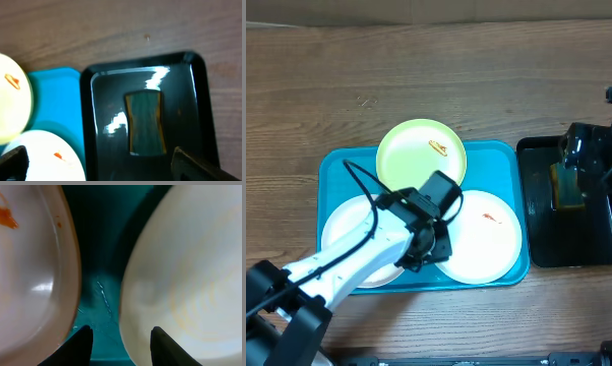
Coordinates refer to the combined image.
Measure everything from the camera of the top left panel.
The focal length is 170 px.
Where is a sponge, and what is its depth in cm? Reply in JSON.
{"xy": [146, 123], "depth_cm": 27.7}
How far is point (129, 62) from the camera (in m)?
0.28
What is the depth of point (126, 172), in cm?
28.0
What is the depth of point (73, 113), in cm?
31.8
